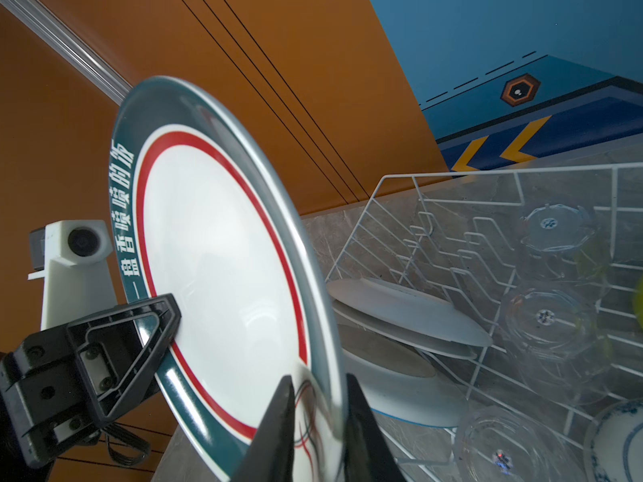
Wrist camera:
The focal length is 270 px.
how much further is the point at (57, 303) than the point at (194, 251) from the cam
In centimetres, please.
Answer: 4.2
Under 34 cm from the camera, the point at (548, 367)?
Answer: yes
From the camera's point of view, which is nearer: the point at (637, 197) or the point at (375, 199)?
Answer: point at (637, 197)
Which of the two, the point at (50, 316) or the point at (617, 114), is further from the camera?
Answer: point at (617, 114)
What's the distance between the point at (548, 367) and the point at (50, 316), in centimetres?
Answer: 37.5
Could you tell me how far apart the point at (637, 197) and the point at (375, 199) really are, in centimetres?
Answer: 41.3
